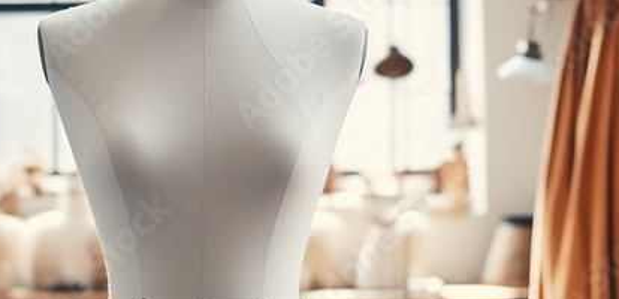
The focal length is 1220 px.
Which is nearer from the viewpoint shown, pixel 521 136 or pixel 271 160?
pixel 271 160

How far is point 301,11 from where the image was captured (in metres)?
1.66

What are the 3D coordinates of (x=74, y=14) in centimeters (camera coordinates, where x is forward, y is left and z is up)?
(163, 32, 18)

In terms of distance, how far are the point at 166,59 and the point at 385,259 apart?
11.6ft

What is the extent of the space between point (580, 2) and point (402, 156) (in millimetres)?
2278

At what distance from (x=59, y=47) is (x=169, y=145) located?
21cm

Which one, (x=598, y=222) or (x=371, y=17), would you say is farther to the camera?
(x=371, y=17)

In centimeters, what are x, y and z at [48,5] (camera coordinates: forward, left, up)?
(574, 125, 69)

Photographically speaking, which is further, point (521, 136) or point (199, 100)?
point (521, 136)

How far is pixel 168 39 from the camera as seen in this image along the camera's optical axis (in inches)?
62.6

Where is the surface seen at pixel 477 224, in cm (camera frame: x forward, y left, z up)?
(564, -77, -35)

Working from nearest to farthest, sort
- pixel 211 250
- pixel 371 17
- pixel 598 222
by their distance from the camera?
pixel 211 250
pixel 598 222
pixel 371 17

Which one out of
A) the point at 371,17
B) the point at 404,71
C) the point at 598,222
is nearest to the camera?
the point at 598,222

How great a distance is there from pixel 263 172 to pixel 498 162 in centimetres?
417

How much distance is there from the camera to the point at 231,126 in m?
1.55

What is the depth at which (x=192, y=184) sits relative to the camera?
1.55 metres

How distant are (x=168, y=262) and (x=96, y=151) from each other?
17cm

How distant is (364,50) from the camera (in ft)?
5.48

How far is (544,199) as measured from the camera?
143 inches

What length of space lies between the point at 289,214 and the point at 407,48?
441 centimetres

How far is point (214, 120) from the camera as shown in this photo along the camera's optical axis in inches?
61.2

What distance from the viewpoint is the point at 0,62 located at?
5692mm

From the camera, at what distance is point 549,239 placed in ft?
11.8
